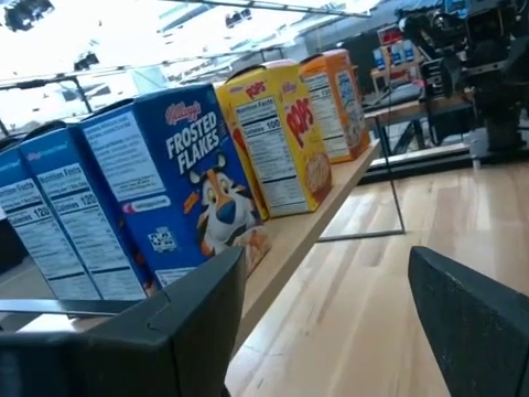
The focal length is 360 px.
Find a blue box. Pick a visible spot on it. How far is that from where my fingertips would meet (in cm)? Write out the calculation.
Where the fingertips would meet: pixel (332, 263), depth ~ 11.0 cm
Blue box: pixel (58, 159), depth ~ 18.5 cm
Ahead = object depth - fingertip depth = 18.5 - 11.0 = 7.5 cm
Right of the fingertips ~ -13.6 cm
Down from the fingertips ~ -4.1 cm
Total distance = sqrt(ahead**2 + right**2 + down**2) = sqrt(7.5**2 + (-13.6)**2 + (-4.1)**2) = 16.1 cm
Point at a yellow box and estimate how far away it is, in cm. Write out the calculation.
Pixel: (269, 95)
Edge pixels: (259, 65), (304, 211)
Size in the image = sqrt((304 - 259)**2 + (211 - 65)**2) = 153 px
Real size ~ 12.0 cm
Depth = focal length * real size / size in the image = 360 * 12.0 / 153 = 28.2 cm
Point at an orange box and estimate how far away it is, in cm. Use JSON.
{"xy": [325, 71], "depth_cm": 38.9}
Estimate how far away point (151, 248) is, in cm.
19.8
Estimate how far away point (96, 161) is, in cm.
18.7
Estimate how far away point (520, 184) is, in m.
0.557
